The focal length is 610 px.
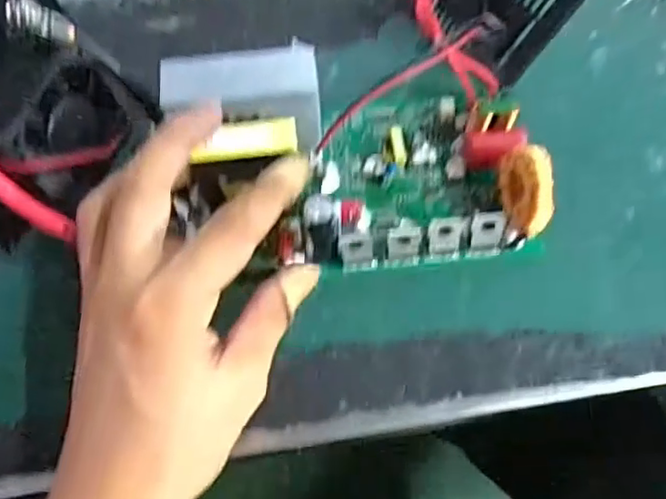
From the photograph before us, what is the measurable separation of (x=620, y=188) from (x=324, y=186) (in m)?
0.149

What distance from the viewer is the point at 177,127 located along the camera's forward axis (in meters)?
0.238

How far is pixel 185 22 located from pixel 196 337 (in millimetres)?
217

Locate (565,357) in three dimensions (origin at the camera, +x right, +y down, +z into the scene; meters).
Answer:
(0.105, 0.049, 0.273)

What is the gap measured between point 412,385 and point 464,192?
9.9 cm

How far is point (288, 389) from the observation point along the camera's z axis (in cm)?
27.0

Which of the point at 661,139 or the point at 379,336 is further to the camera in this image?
the point at 661,139

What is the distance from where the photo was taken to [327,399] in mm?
269

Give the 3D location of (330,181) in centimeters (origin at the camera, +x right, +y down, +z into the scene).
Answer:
(-0.1, -3.4, 30.2)

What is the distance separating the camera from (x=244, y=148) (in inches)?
9.93

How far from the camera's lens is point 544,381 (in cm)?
27.0

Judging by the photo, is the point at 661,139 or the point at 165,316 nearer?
the point at 165,316

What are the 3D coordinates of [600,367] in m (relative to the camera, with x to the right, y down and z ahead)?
(0.120, 0.053, 0.271)

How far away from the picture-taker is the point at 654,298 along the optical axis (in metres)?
0.283

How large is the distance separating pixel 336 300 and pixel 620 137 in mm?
175

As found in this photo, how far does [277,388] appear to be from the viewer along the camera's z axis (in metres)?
0.269

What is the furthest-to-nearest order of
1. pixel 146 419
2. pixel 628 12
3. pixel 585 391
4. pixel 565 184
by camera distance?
pixel 628 12, pixel 565 184, pixel 585 391, pixel 146 419

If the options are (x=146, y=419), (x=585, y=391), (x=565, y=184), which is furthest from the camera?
(x=565, y=184)

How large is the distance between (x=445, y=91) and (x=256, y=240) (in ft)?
0.500

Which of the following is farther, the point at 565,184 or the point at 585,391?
the point at 565,184

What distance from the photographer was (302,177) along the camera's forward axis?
0.244 m

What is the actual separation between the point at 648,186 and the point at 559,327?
0.092m

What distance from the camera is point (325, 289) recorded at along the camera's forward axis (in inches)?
11.27
